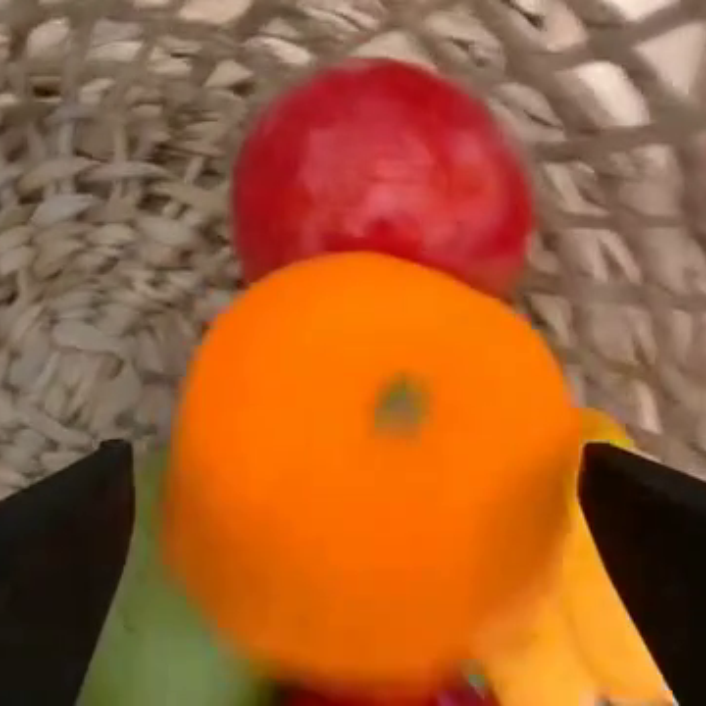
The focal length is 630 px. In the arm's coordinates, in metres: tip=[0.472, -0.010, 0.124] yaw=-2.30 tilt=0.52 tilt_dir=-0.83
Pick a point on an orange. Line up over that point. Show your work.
Orange: pixel (371, 461)
Where the gripper would land: (366, 464)
Offset right in the picture ≈ -0.001 m
Offset up in the picture ≈ 0.001 m
Picture right, in the arm's axes = (cos(yaw), sin(yaw)) = (cos(-2.30), sin(-2.30)) = (-0.666, -0.746)
Picture up, in the arm's axes = (-sin(yaw), cos(yaw)) = (0.746, -0.666)
Move = offset right * picture right + offset up * picture up = -0.001 * (-0.666, -0.746) + 0.001 * (0.746, -0.666) = (0.001, 0.000) m
Target = tip + move = (0.472, -0.010) + (0.001, 0.000) = (0.473, -0.010) m
Distance to move = sqrt(0.001^2 + 0.000^2) = 0.001 m
Lined up before moving (within 0.02 m)? 0.001 < 0.02, so yes
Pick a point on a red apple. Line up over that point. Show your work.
Red apple: pixel (381, 167)
Where the gripper would land: (366, 464)
Offset right in the picture ≈ 0.008 m
Offset up in the picture ≈ 0.066 m
Picture right, in the arm's axes = (cos(yaw), sin(yaw)) = (cos(-2.30), sin(-2.30)) = (-0.666, -0.746)
Picture up, in the arm's axes = (-sin(yaw), cos(yaw)) = (0.746, -0.666)
Move = offset right * picture right + offset up * picture up = 0.008 * (-0.666, -0.746) + 0.066 * (0.746, -0.666) = (0.044, -0.050) m
Target = tip + move = (0.472, -0.010) + (0.044, -0.050) = (0.516, -0.060) m
Distance to move = sqrt(0.044^2 + (-0.050)^2) = 0.067 m
Lined up before moving (within 0.02 m)? 0.067 >= 0.02, so no
